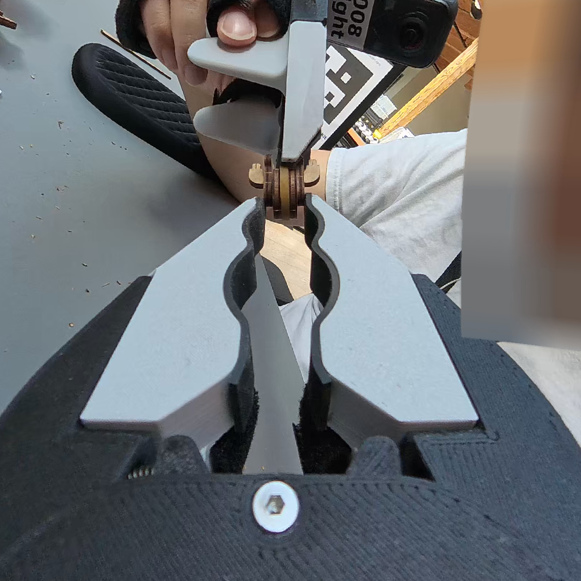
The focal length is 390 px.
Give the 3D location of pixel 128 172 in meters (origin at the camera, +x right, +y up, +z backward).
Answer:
(-0.132, 0.097, -0.306)

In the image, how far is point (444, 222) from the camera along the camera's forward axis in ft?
1.295

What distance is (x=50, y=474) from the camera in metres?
0.062

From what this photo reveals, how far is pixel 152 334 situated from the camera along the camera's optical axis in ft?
0.268

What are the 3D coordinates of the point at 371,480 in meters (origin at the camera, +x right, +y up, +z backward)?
(0.011, -0.025, -0.057)

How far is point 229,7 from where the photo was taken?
0.150 m

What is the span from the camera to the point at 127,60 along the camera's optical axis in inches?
15.35

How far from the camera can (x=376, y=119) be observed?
447.1 centimetres

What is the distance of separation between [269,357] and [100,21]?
0.470m

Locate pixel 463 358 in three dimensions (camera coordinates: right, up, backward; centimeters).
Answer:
(3.3, -1.2, -7.7)

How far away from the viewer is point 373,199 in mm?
446

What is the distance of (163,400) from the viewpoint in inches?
2.78

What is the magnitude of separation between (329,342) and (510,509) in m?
0.037

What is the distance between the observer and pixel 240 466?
22.6 centimetres

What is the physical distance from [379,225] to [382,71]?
1.879 ft
